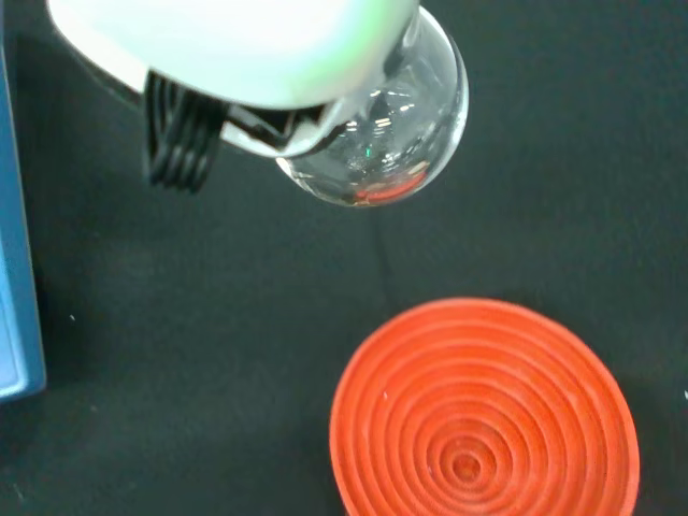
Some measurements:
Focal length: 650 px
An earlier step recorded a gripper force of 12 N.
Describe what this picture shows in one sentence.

A clear rounded glass object near a white gripper part with black ribbed fingers, above a dark surface with a red ridged disc and the edge of a blue object.

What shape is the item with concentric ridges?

Round

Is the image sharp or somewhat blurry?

Somewhat blurry

how much farther is the surface at (562, 89) compared to the surface at (331, 364)
Measure in cm. Tell me briefly.

7.5 centimeters more distance.

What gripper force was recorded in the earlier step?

12 N

Can you tell how far the surface at (15, 418) is from the camera, in cm? Tell me briefly.

Around 26.6 centimeters.

How far does the point at (484, 413) lie from the point of view of this shot, in cm? Answer in a sentence.

It's about 25.6 centimeters away.

For this image, determine the depth of the surface at (161, 196). Measure in cm. Tell me briefly.

Around 32.6 centimeters.

